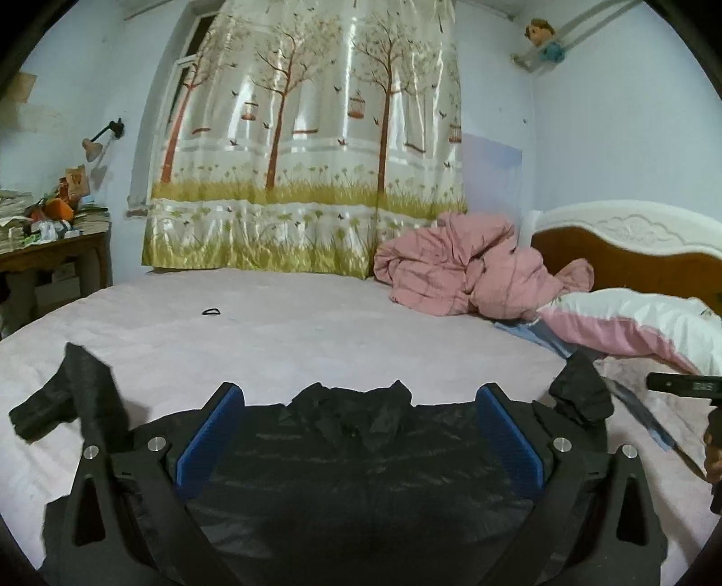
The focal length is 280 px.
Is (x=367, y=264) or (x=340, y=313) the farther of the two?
(x=367, y=264)

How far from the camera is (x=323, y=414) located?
360 millimetres

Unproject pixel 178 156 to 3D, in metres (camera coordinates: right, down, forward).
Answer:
(-0.860, -0.696, 0.961)

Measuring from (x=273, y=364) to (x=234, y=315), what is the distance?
29.5cm

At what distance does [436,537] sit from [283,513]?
0.15 m

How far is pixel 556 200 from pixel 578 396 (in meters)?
1.27

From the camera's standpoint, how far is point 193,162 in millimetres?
989

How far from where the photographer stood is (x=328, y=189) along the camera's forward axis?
1.14m

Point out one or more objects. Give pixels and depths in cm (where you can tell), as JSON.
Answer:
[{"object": "headboard", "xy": [632, 244]}, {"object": "curtain", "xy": [307, 149], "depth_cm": 110.2}]

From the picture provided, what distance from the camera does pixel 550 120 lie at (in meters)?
1.05

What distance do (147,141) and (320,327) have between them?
161.3cm

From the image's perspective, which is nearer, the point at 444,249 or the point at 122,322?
the point at 122,322

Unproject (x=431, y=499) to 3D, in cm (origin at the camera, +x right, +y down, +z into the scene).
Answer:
(7.4, 20.4, 23.0)

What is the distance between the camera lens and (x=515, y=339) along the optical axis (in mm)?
744

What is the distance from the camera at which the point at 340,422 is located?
0.35 m

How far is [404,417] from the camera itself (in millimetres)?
367

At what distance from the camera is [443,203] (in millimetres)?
1262
